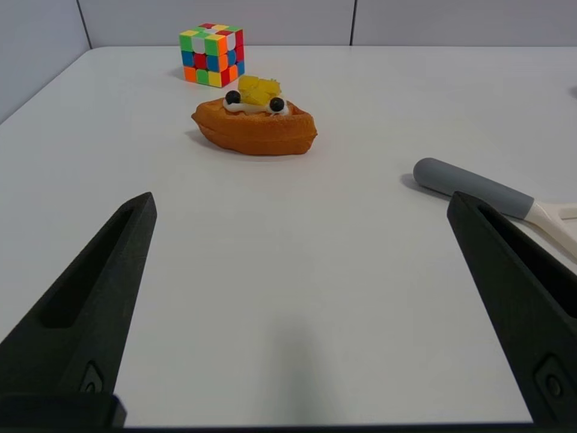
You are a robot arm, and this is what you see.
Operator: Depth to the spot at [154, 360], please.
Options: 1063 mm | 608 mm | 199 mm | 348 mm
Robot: 199 mm
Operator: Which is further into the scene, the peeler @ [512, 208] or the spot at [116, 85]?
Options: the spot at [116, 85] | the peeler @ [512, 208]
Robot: the spot at [116, 85]
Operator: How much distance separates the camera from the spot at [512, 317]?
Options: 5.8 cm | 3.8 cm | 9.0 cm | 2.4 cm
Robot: 9.0 cm
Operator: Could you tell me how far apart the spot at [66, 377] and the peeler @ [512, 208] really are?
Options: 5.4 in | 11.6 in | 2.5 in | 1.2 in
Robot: 11.6 in
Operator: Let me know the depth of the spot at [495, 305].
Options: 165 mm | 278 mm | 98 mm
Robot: 98 mm
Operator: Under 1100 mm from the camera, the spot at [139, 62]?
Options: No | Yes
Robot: Yes
